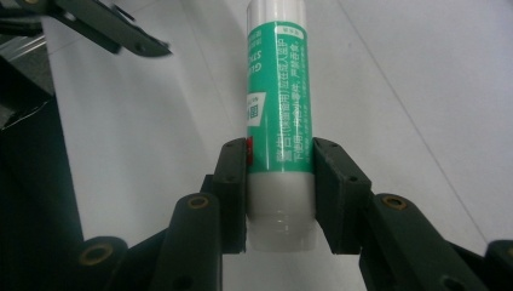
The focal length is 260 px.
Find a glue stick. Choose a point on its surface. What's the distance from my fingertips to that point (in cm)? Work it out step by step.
Where the fingertips would meet: at (276, 160), depth ≈ 11.2 cm
Glue stick: at (280, 161), depth ≈ 8.0 cm
Ahead = object depth − fingertip depth = 8.0 − 11.2 = -3.2 cm
Right of the fingertips ≈ -0.2 cm
Down from the fingertips ≈ -0.2 cm
Distance = √(ahead² + right² + down²) = √((-3.2)² + (-0.2)² + (-0.2)²) = 3.2 cm
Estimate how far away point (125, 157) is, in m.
0.165
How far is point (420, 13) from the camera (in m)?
0.152
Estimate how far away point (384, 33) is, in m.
0.154
